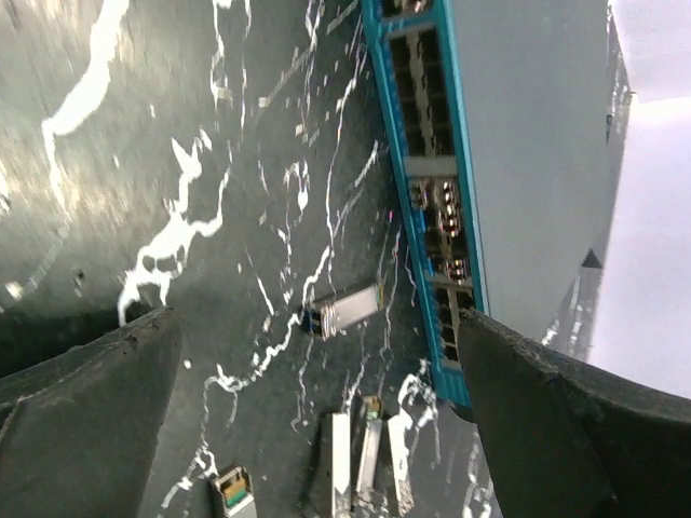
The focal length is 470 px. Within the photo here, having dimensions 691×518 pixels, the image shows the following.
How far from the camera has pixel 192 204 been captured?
0.158 meters

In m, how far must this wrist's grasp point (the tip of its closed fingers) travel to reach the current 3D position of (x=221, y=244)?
0.048

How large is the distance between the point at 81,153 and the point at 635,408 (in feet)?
0.464

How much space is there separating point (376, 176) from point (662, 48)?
2.127 feet

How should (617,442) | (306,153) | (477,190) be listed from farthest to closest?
(477,190) > (306,153) > (617,442)

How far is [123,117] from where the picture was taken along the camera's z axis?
0.136m

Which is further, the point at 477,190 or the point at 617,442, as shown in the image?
the point at 477,190

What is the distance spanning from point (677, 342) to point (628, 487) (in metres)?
0.757

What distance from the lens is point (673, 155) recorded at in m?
0.745

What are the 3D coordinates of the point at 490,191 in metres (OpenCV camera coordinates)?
(0.076, -0.035, 0.247)

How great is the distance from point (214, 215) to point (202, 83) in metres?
0.045

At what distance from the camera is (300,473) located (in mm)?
216

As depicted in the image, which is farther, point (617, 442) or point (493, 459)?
point (493, 459)

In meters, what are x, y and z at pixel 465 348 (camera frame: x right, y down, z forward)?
(0.037, 0.027, 0.145)

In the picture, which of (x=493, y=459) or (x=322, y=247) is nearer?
(x=493, y=459)

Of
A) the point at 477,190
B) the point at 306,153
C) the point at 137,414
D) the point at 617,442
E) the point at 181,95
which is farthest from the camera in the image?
the point at 477,190

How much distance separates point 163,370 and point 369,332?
134 mm

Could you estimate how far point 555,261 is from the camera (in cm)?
35.5

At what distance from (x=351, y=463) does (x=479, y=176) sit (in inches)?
6.35

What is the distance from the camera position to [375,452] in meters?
0.249

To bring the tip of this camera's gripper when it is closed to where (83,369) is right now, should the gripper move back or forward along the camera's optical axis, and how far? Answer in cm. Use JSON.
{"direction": "back", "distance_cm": 5.9}

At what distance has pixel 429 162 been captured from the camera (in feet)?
0.777

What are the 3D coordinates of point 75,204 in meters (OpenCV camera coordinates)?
(-0.076, -0.015, 0.127)

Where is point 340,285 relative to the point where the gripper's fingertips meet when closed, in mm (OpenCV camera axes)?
(6, -6, 77)

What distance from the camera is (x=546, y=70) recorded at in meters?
0.297

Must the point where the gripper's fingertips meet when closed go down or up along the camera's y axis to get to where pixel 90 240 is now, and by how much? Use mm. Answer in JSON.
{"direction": "up", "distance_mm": 25}

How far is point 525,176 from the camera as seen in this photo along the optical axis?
28.5 centimetres
